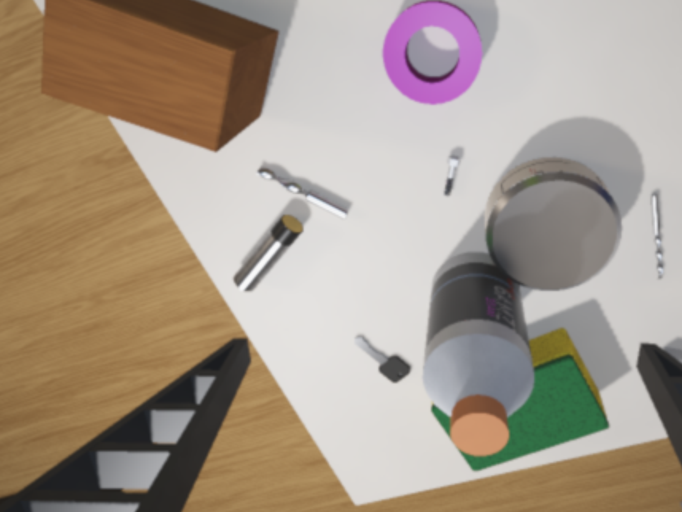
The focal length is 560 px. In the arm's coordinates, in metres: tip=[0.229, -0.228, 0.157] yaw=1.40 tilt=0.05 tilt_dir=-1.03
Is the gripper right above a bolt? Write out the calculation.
Bolt: pixel (450, 174)
Spot straight below the gripper: (455, 114)
Error right in the image ≈ -0.002 m
Error up in the image ≈ -0.039 m
Image right, in the arm's axes = (cos(yaw), sin(yaw)) = (cos(1.40), sin(1.40)) = (0.170, 0.985)
Image up, in the arm's axes = (-sin(yaw), cos(yaw)) = (-0.985, 0.170)
Move = error right · image right + error up · image up = -0.002 · (0.170, 0.985) + (-0.039) · (-0.985, 0.170) = (0.038, -0.009) m
Target = tip + move = (0.229, -0.228) + (0.038, -0.009) = (0.267, -0.237) m
Distance to move = √(0.038² + (-0.009)²) = 0.039 m
Lined up (within 0.02 m)? 0.039 ≥ 0.02, so no
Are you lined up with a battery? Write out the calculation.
Battery: pixel (267, 253)
Spot straight below the gripper: (455, 114)
Error right in the image ≈ -0.129 m
Error up in the image ≈ -0.095 m
Image right, in the arm's axes = (cos(yaw), sin(yaw)) = (cos(1.40), sin(1.40)) = (0.170, 0.985)
Image up, in the arm's axes = (-sin(yaw), cos(yaw)) = (-0.985, 0.170)
Move = error right · image right + error up · image up = -0.129 · (0.170, 0.985) + (-0.095) · (-0.985, 0.170) = (0.072, -0.143) m
Target = tip + move = (0.229, -0.228) + (0.072, -0.143) = (0.301, -0.371) m
Distance to move = √(0.072² + (-0.143)²) = 0.160 m
Lined up (within 0.02 m)? 0.160 ≥ 0.02, so no
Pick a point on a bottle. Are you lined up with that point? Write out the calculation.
Bottle: pixel (477, 352)
Spot straight below the gripper: (455, 114)
Error right in the image ≈ 0.016 m
Error up in the image ≈ -0.106 m
Image right, in the arm's axes = (cos(yaw), sin(yaw)) = (cos(1.40), sin(1.40)) = (0.170, 0.985)
Image up, in the arm's axes = (-sin(yaw), cos(yaw)) = (-0.985, 0.170)
Move = error right · image right + error up · image up = 0.016 · (0.170, 0.985) + (-0.106) · (-0.985, 0.170) = (0.107, -0.002) m
Target = tip + move = (0.229, -0.228) + (0.107, -0.002) = (0.336, -0.230) m
Distance to move = √(0.107² + (-0.002)²) = 0.107 m
Lined up (within 0.02 m)? 0.107 ≥ 0.02, so no
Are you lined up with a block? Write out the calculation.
Block: pixel (155, 59)
Spot straight below the gripper: (455, 114)
Error right in the image ≈ -0.149 m
Error up in the image ≈ 0.046 m
Image right, in the arm's axes = (cos(yaw), sin(yaw)) = (cos(1.40), sin(1.40)) = (0.170, 0.985)
Image up, in the arm's axes = (-sin(yaw), cos(yaw)) = (-0.985, 0.170)
Move = error right · image right + error up · image up = -0.149 · (0.170, 0.985) + 0.046 · (-0.985, 0.170) = (-0.071, -0.139) m
Target = tip + move = (0.229, -0.228) + (-0.071, -0.139) = (0.158, -0.367) m
Distance to move = √((-0.071)² + (-0.139)²) = 0.156 m
Lined up (within 0.02 m)? 0.156 ≥ 0.02, so no
